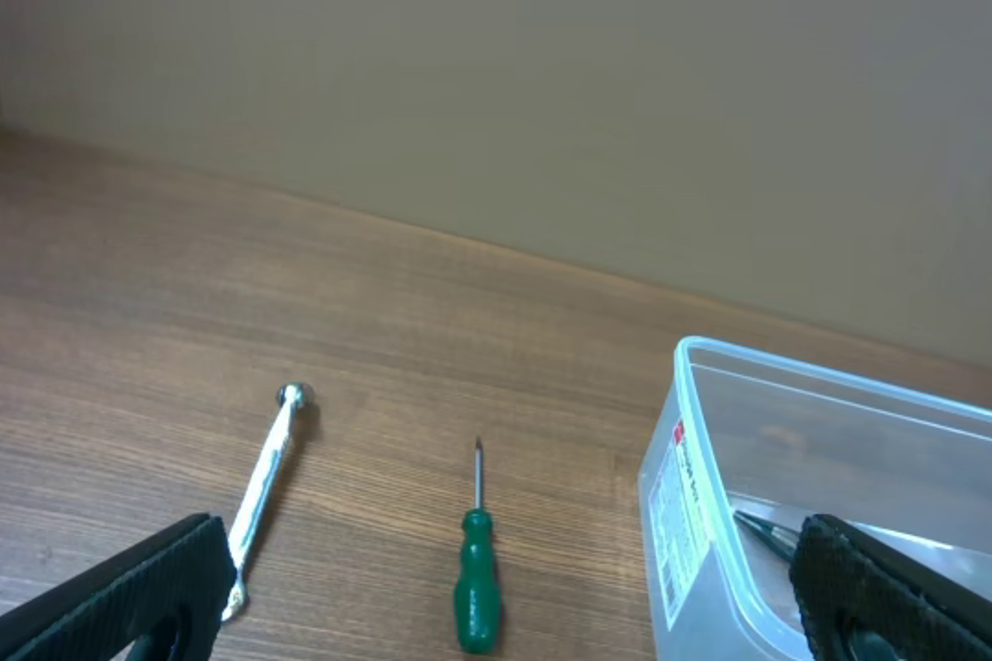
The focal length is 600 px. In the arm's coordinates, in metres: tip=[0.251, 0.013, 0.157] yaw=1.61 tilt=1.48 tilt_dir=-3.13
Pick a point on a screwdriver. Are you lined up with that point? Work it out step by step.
Screwdriver: pixel (476, 588)
Where the gripper would land if lowered straight down: below the image
Error right in the image ≈ 0.020 m
Error up in the image ≈ 0.101 m
Image right, in the arm's axes = (cos(yaw), sin(yaw)) = (cos(1.61), sin(1.61)) = (-0.039, 0.999)
Image up, in the arm's axes = (-sin(yaw), cos(yaw)) = (-0.999, -0.039)
Move = error right × image right + error up × image up = 0.020 × (-0.039, 0.999) + 0.101 × (-0.999, -0.039) = (-0.102, 0.016) m
Goal = tip + move = (0.251, 0.013) + (-0.102, 0.016) = (0.149, 0.029) m
Length of the move = √((-0.102)² + 0.016²) = 0.103 m
Lined up (within 0.02 m)? 0.103 ≥ 0.02, so no
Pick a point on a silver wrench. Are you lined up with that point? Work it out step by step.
Silver wrench: pixel (293, 397)
Where the gripper would land if lowered straight down: below the image
Error right in the image ≈ -0.091 m
Error up in the image ≈ 0.202 m
Image right, in the arm's axes = (cos(yaw), sin(yaw)) = (cos(1.61), sin(1.61)) = (-0.039, 0.999)
Image up, in the arm's axes = (-sin(yaw), cos(yaw)) = (-0.999, -0.039)
Move = error right × image right + error up × image up = -0.091 × (-0.039, 0.999) + 0.202 × (-0.999, -0.039) = (-0.198, -0.099) m
Goal = tip + move = (0.251, 0.013) + (-0.198, -0.099) = (0.053, -0.086) m
Length of the move = √((-0.198)² + (-0.099)²) = 0.221 m
Lined up (within 0.02 m)? 0.221 ≥ 0.02, so no
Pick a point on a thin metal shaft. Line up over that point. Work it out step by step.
Thin metal shaft: pixel (482, 478)
Where the gripper would land if lowered straight down: below the image
Error right in the image ≈ 0.021 m
Error up in the image ≈ 0.182 m
Image right, in the arm's axes = (cos(yaw), sin(yaw)) = (cos(1.61), sin(1.61)) = (-0.039, 0.999)
Image up, in the arm's axes = (-sin(yaw), cos(yaw)) = (-0.999, -0.039)
Move = error right × image right + error up × image up = 0.021 × (-0.039, 0.999) + 0.182 × (-0.999, -0.039) = (-0.183, 0.014) m
Goal = tip + move = (0.251, 0.013) + (-0.183, 0.014) = (0.068, 0.027) m
Length of the move = √((-0.183)² + 0.014²) = 0.184 m
Lined up before moving (within 0.02 m)? 0.184 ≥ 0.02, so no
